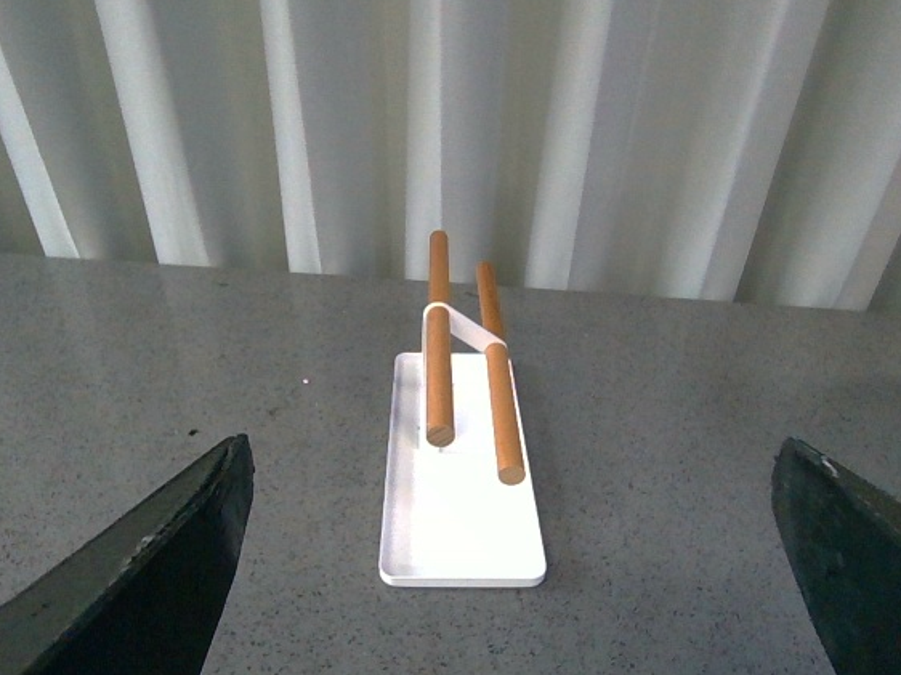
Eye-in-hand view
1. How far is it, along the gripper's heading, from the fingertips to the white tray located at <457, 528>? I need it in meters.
approx. 0.233 meters
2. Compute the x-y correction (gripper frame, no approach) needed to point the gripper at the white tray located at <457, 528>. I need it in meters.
0.002 meters left / 0.267 meters down
